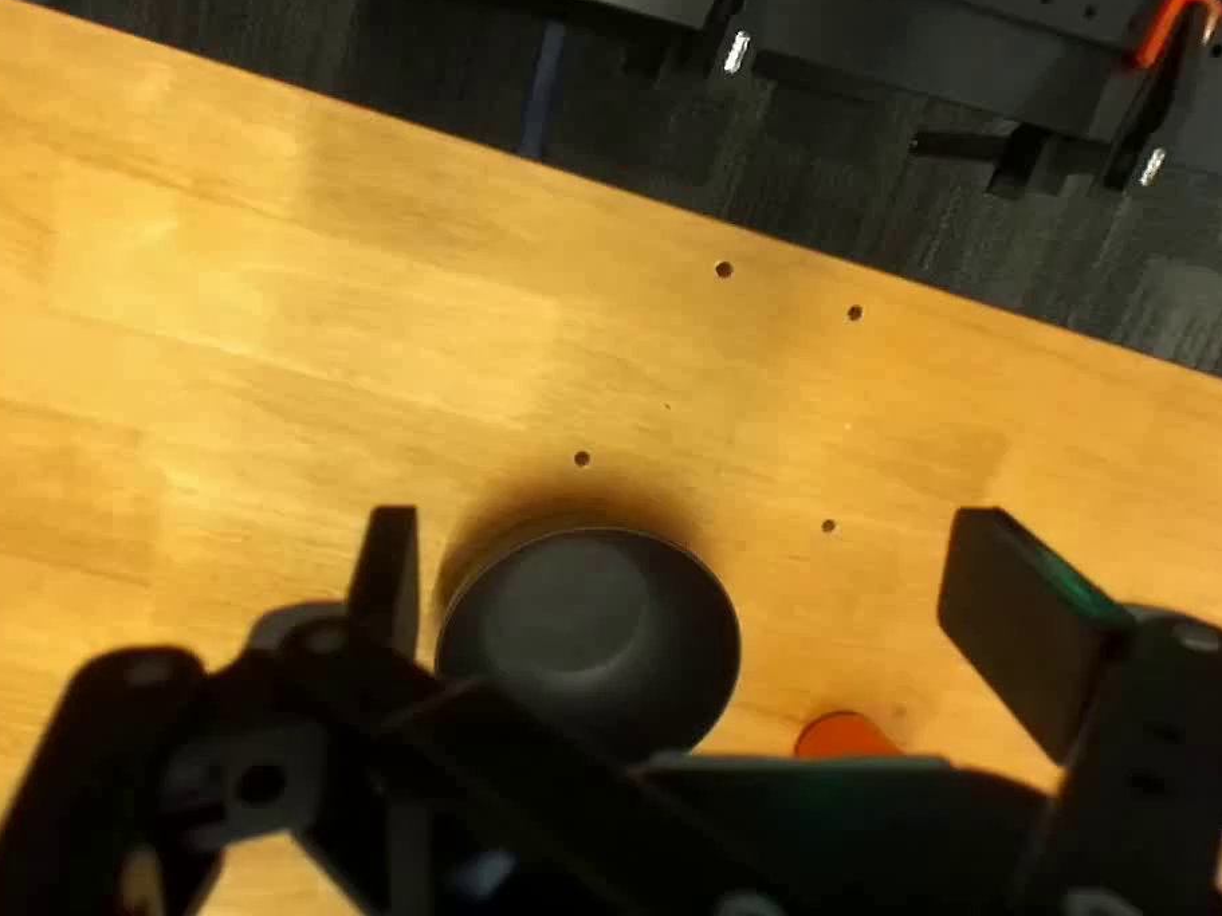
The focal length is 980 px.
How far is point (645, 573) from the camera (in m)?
0.596
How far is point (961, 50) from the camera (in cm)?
53.3
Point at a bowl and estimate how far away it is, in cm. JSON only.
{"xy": [580, 614], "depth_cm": 60.3}
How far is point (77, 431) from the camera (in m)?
0.552
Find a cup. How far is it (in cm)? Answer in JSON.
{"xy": [841, 735], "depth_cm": 63.1}
